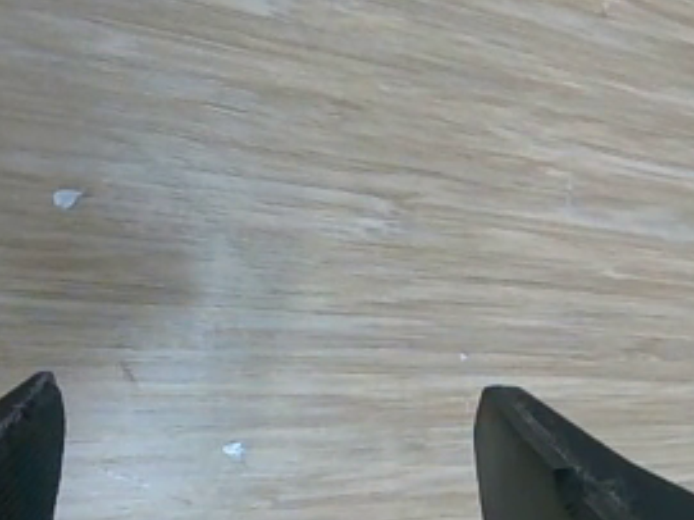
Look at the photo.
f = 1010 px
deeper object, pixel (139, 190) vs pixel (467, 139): pixel (467, 139)
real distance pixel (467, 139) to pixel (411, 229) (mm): 23
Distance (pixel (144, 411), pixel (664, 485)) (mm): 104
